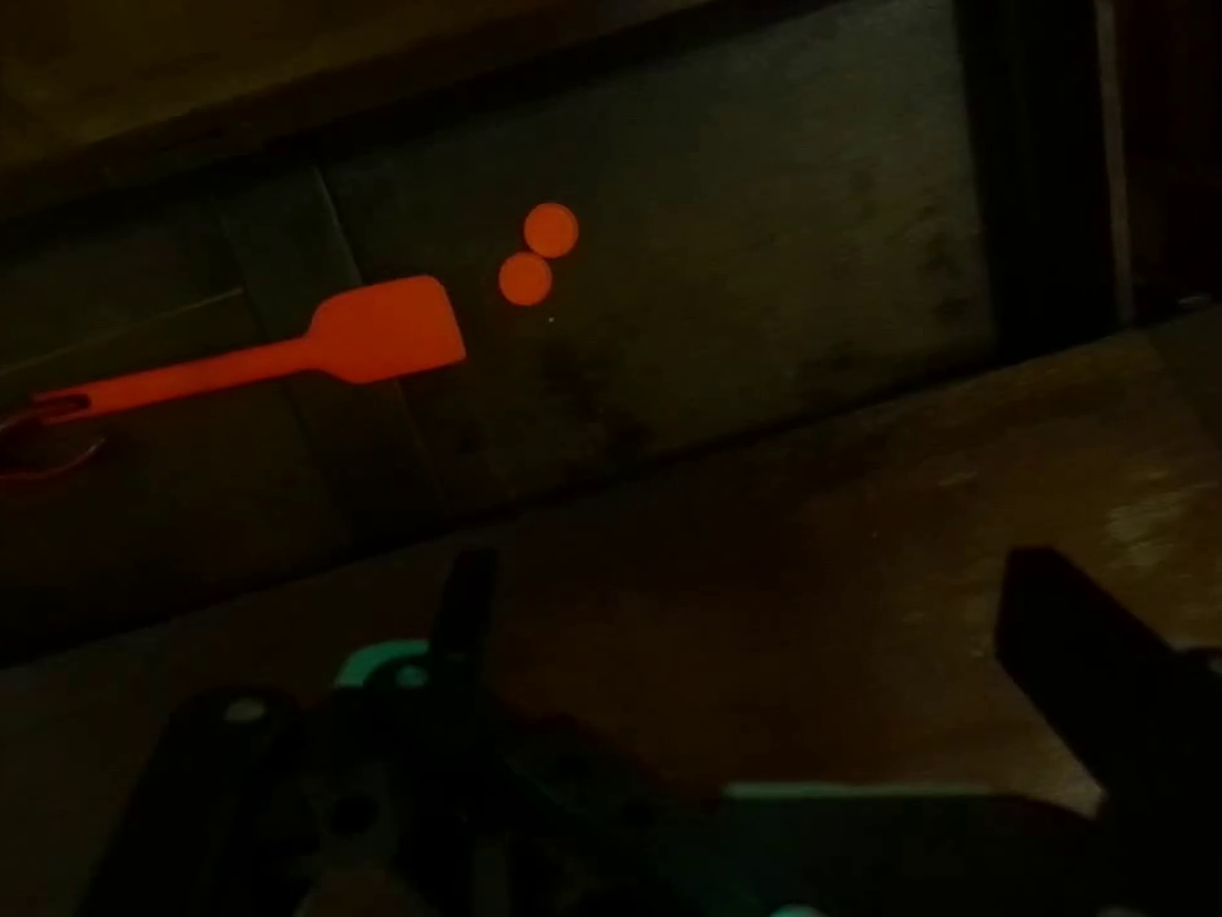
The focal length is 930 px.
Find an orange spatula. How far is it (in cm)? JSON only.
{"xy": [381, 335], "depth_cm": 57.5}
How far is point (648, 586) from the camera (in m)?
0.459
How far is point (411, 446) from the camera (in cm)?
61.1
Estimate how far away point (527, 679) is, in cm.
45.2
